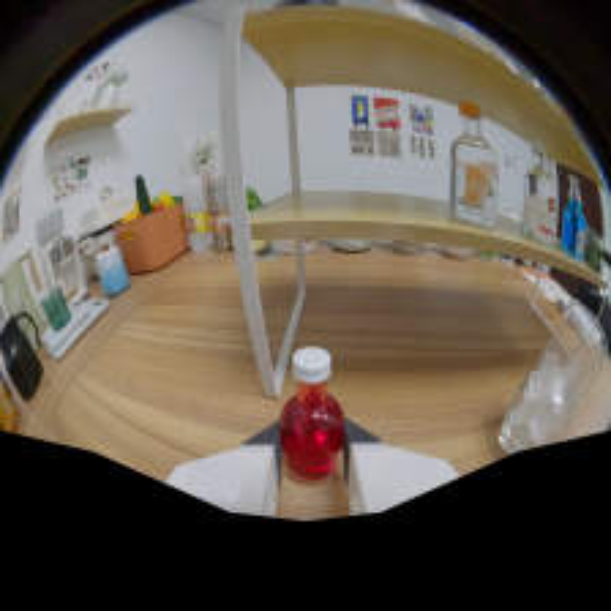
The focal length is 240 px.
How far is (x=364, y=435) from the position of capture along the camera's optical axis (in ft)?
0.340

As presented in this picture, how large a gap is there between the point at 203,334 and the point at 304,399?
0.775ft

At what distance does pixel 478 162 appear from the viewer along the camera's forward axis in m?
0.097

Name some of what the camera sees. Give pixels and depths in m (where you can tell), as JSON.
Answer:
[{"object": "clear glass", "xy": [538, 402]}, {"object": "blue cup", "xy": [113, 271], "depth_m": 0.399}, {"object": "black bag", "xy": [17, 358]}, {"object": "wooden table", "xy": [410, 342], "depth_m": 0.267}, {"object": "orange label", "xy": [473, 170], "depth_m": 0.102}, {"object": "orange pot", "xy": [154, 235], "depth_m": 0.473}]

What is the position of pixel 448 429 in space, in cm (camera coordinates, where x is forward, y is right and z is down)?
(16.2, 12.7, 10.9)

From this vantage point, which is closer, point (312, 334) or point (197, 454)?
point (197, 454)

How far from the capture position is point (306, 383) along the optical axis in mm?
100

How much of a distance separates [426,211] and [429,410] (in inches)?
6.83

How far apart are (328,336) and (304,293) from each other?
0.105m

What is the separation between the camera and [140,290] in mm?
434

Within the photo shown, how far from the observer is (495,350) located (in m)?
0.234

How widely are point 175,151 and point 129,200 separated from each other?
2.156 feet

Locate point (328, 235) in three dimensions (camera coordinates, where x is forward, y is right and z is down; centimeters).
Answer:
(12.5, 1.2, -3.9)

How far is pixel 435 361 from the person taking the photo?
0.236 metres

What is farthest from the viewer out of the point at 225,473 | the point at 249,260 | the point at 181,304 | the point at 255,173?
the point at 255,173

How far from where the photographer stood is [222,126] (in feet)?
0.306

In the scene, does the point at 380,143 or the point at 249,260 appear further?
the point at 380,143

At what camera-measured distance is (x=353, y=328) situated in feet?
0.975
